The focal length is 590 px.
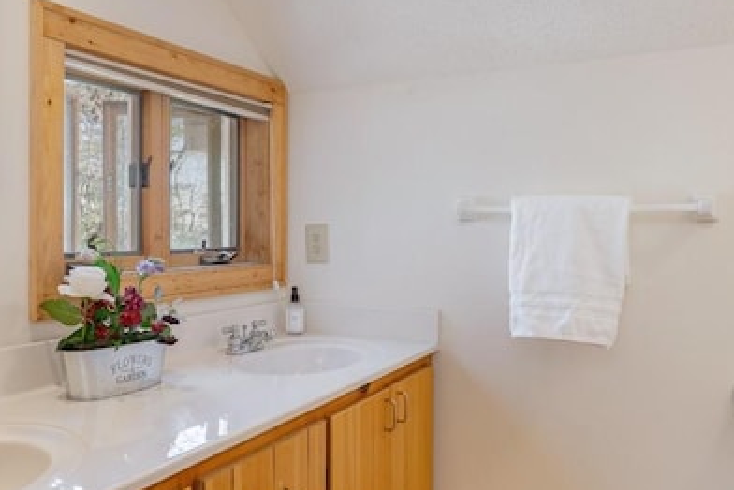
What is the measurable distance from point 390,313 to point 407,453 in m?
0.47

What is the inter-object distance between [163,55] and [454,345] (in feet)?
4.16

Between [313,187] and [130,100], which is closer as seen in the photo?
[130,100]

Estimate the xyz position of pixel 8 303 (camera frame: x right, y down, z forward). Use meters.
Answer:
(-0.80, 0.13, 1.23)

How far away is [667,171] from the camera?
1764 millimetres

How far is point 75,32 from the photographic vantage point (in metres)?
1.39

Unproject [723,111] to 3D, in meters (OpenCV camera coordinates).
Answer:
(0.93, -0.35, 1.72)

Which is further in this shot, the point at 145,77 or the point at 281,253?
the point at 281,253

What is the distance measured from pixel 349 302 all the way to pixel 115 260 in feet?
2.77

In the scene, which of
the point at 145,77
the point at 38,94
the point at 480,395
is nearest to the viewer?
the point at 38,94

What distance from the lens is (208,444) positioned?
100 cm

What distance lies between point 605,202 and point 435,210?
20.1 inches

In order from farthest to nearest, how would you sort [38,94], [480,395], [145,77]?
[480,395] > [145,77] > [38,94]

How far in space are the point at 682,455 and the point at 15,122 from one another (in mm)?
1928

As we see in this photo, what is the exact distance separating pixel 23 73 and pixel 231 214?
942 millimetres

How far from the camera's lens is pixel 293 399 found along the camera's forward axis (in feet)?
4.21

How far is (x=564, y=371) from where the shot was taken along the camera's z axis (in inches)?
73.3

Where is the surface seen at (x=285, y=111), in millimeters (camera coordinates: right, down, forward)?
(-309, -496, 2197)

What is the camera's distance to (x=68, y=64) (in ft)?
4.62

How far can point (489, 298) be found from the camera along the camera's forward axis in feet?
6.37

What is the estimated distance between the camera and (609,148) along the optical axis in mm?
1818

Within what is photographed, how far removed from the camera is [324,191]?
216cm
